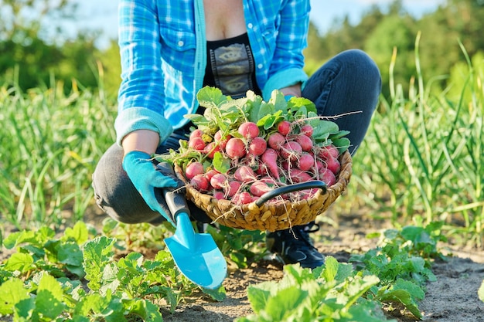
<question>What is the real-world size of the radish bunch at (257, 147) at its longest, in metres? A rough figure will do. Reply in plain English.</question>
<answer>A ruler laid along the radish bunch at (257, 147) would read about 0.4 m.</answer>
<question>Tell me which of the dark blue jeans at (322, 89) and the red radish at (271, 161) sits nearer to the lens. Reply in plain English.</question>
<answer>Of the dark blue jeans at (322, 89) and the red radish at (271, 161), the shallower in depth is the red radish.</answer>
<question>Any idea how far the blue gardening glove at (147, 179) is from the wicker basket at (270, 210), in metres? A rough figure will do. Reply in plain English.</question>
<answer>From the blue gardening glove at (147, 179) to the wicker basket at (270, 210) it is 0.3 m.</answer>
